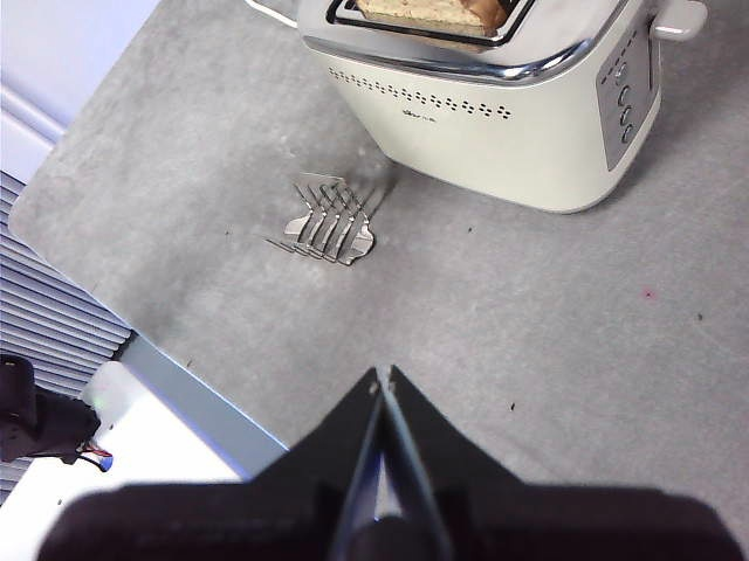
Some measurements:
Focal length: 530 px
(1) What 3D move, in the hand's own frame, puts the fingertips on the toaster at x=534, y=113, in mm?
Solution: 92 millimeters right, then 49 millimeters up, then 237 millimeters forward
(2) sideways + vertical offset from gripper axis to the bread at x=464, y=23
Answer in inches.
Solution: 2 inches right, then 4 inches up
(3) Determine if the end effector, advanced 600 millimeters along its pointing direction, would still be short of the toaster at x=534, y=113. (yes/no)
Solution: no
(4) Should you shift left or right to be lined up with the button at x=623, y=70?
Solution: right
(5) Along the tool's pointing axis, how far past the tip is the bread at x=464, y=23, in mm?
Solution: approximately 255 millimeters
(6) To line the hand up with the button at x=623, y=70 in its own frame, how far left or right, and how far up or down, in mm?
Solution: 149 millimeters right, then 74 millimeters up
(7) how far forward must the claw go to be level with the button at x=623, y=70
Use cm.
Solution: approximately 25 centimeters
